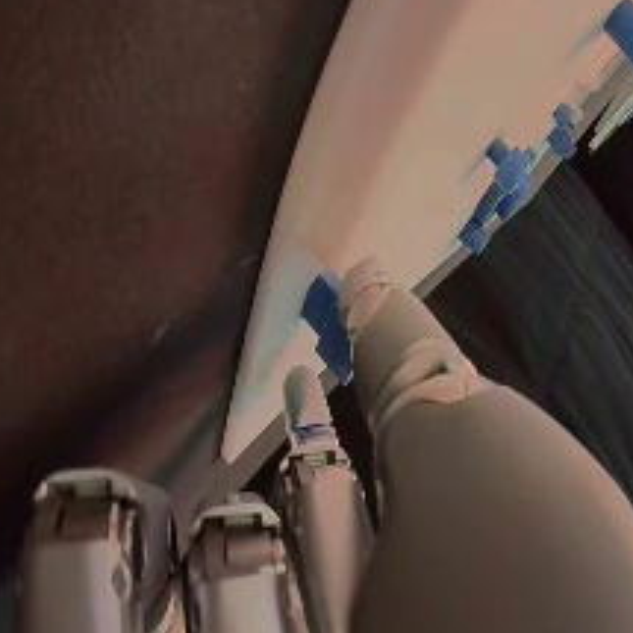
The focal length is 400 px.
### Please tell me the depth of the spot at [510, 30] as seen from the camera.
Maybe 0.076 meters.

### Depth-wise, the spot at [78, 434] or the spot at [254, 295]: which comes first?
The spot at [78, 434].

### What depth would a depth sensor at the camera report for the spot at [454, 119]?
The camera is 0.092 meters from the spot at [454, 119].

### Which one is deeper in the image, the spot at [245, 319] or the spot at [334, 136]?
the spot at [245, 319]

### Say the depth of the spot at [360, 78].
Depth: 0.074 meters.

### How far is the spot at [254, 295] located from the spot at [454, 119]?
I get 0.065 meters.

